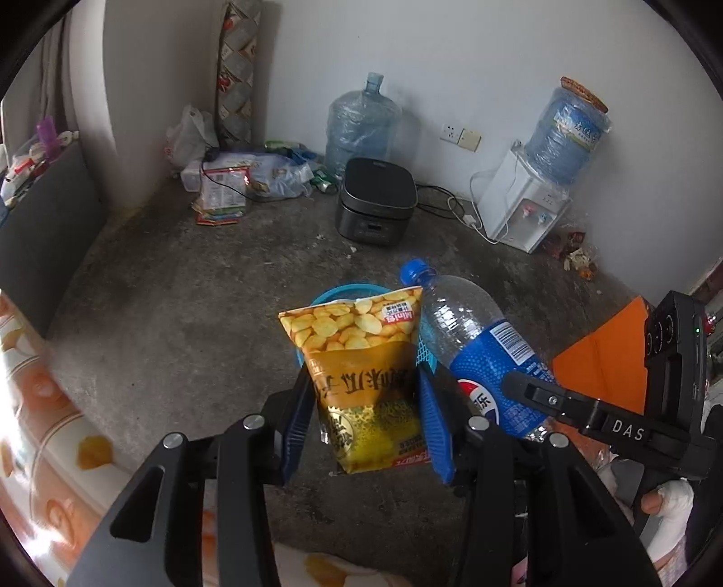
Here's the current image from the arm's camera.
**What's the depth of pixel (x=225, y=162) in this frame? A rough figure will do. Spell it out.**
Thirty-four inches

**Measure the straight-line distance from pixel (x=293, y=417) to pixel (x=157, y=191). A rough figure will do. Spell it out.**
Fifty inches

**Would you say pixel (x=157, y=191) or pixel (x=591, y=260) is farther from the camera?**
Pixel (x=591, y=260)

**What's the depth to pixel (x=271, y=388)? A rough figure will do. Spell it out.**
Twenty-four inches

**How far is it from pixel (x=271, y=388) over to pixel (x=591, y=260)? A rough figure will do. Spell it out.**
Sixty-seven inches

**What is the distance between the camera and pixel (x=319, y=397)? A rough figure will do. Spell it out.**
Four inches

